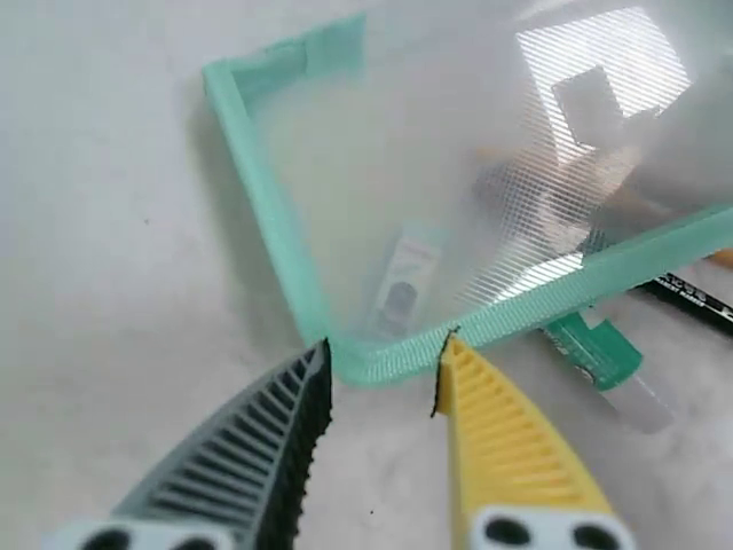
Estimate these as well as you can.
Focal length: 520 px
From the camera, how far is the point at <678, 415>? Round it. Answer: Around 21 cm.
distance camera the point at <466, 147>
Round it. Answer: Roughly 22 cm from the viewpoint.
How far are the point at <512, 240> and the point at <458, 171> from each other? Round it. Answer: ~4 cm
